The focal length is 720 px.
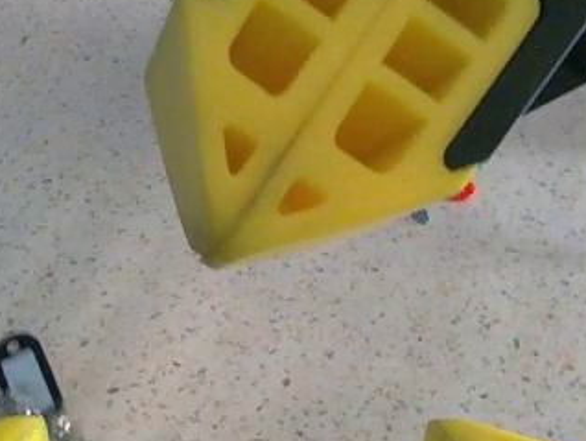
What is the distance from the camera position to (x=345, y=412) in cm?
31.1

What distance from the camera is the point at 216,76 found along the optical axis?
9.7 cm

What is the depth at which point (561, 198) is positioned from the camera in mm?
407

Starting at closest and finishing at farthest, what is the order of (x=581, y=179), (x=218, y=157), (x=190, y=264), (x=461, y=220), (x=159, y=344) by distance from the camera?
(x=218, y=157), (x=159, y=344), (x=190, y=264), (x=461, y=220), (x=581, y=179)

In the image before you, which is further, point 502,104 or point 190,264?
point 190,264

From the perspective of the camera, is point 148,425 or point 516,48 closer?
point 516,48

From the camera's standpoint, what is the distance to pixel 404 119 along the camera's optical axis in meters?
0.10

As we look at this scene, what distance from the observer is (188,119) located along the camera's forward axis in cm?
9.9

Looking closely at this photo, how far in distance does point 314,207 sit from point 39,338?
24.5 centimetres

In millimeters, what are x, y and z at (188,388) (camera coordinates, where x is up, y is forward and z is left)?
(-72, 307, 45)

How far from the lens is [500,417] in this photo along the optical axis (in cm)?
32.0

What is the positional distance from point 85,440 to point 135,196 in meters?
0.13

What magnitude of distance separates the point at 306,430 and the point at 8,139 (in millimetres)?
222

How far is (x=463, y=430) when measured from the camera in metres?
0.09

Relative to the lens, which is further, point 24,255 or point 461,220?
point 461,220

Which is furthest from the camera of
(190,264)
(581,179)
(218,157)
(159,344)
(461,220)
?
(581,179)

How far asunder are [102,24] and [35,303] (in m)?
0.21

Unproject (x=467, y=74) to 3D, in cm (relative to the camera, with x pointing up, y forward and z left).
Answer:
(2.0, 10.2, -2.4)

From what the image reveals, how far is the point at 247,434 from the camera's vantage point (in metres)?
0.30

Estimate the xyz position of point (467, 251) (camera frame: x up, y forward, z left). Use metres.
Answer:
(-0.016, 0.375, -0.087)

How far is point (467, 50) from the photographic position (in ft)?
0.33

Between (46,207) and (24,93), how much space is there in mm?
88

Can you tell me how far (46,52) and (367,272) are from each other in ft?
0.78
